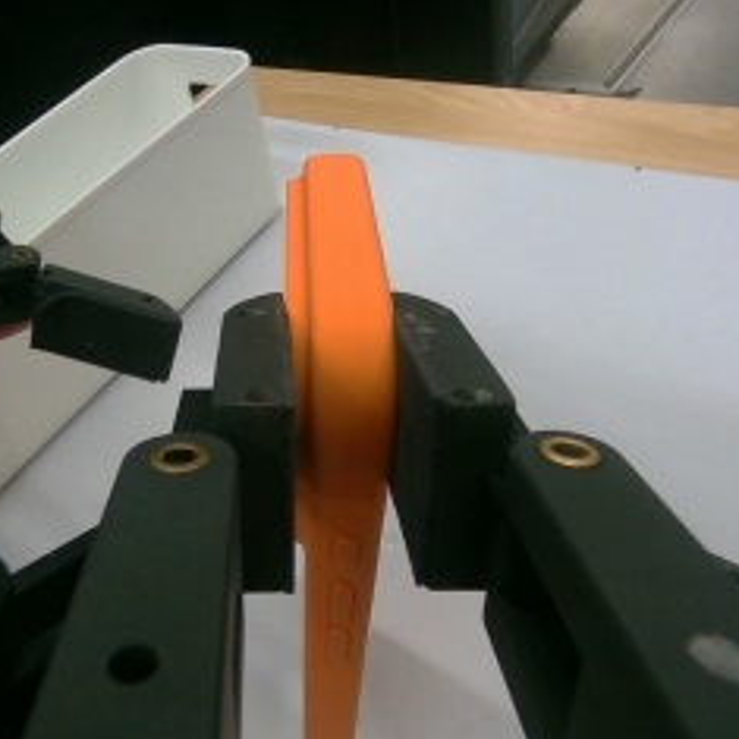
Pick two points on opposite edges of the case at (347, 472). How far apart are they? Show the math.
Physical span ≈ 10.5 cm
Edge pixels: (332, 154), (358, 695)
Apparent span = √((358 − 332)² + (695 − 154)²) = 542 px
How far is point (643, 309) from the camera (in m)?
0.303
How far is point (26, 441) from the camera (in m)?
0.327
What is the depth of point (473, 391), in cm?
7.7
